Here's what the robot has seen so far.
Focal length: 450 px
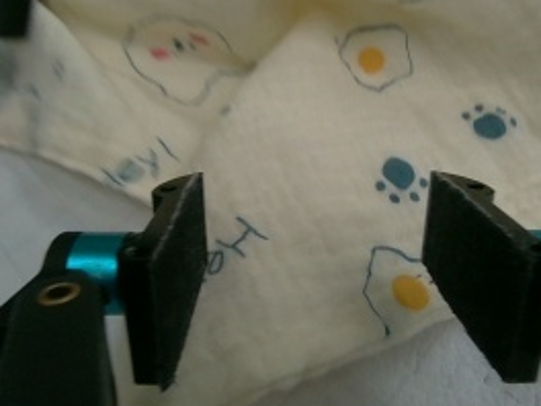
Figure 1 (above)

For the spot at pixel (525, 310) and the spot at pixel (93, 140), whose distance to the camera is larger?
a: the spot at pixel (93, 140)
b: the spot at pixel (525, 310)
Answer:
a
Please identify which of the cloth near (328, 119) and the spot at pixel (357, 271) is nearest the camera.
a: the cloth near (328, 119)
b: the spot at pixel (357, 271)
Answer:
b
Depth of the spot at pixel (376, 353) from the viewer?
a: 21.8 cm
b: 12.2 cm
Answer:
b
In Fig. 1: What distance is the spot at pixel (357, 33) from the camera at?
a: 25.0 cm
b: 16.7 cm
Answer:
b
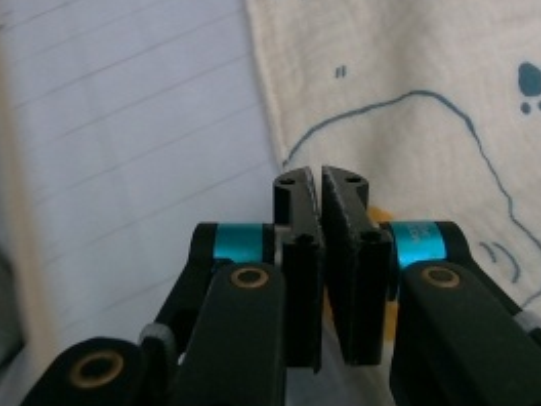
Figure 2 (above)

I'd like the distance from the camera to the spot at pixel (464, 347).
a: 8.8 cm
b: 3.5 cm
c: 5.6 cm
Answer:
c
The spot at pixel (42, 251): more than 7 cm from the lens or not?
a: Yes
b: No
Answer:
a
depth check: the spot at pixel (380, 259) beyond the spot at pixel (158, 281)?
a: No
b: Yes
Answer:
a
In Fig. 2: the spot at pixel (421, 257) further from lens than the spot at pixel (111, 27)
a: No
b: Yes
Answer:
a
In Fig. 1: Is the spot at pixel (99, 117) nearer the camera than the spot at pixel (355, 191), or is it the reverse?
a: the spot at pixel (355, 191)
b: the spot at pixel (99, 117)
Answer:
a
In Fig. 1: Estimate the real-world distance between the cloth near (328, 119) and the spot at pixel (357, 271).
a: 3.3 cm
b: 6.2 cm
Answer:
b
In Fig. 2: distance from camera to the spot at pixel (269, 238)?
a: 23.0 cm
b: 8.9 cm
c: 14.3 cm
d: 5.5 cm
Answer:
b
